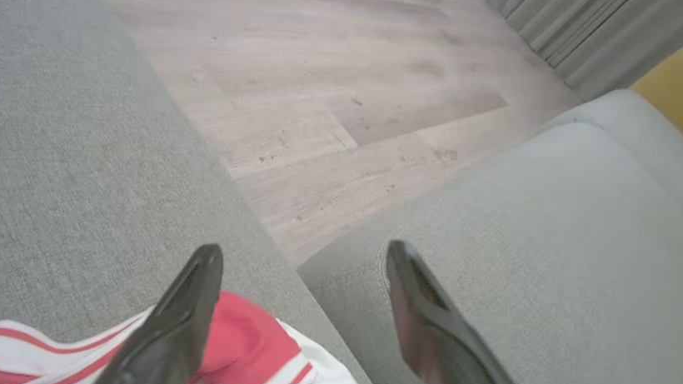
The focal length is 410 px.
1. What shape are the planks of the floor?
The floor planks are long rectangles.
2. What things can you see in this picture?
I can see grey upholstered furniture, a red and white cloth item, a plank floor, a grey curtain, something yellow at the right edge and two dark gripper fingers.
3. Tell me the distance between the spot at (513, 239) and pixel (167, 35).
90 cm
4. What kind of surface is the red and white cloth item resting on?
It is resting on a grey fabric-covered seat or piece of upholstered furniture.
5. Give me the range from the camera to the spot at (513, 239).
52 cm
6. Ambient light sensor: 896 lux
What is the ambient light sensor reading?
The ambient light sensor reads 896 lux.
